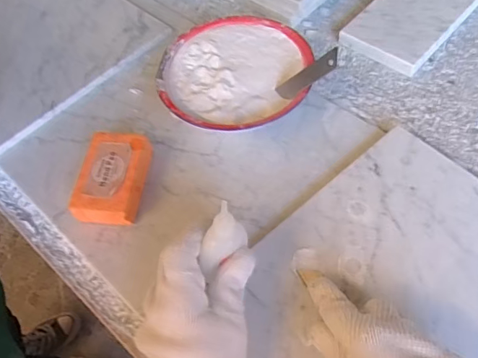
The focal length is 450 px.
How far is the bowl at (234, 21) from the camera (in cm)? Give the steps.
Edge pixels: (160, 62), (313, 61)
Physical size ≈ 17.3 cm
Size in pixels = √((313 − 160)² + (62 − 61)²) = 153 px
Depth = focal length × physical size / size in pixels = 450 × 17.3 / 153 = 50.9 cm
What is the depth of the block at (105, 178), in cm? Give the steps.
Edge pixels: (123, 133), (99, 223)
Physical size ≈ 9.4 cm
Size in pixels = √((123 − 99)² + (223 − 133)²) = 93 px
Depth = focal length × physical size / size in pixels = 450 × 9.4 / 93 = 45.5 cm
